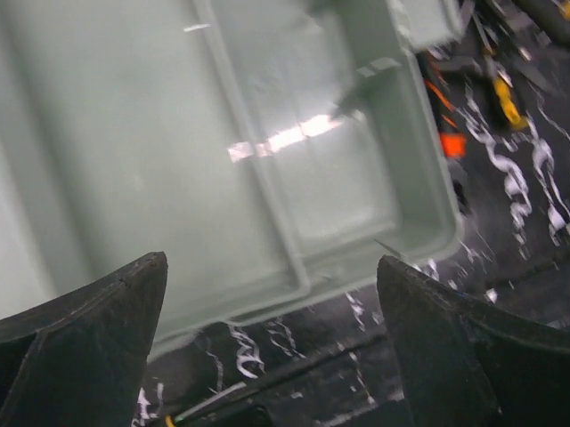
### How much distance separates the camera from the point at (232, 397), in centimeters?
Around 43 cm

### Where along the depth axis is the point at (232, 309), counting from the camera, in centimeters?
Around 42 cm

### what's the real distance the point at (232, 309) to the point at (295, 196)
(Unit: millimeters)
Around 142 mm

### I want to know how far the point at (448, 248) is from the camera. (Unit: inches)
Around 12 in

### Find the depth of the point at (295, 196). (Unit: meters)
Around 0.41 m

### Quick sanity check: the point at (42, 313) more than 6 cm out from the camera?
Yes

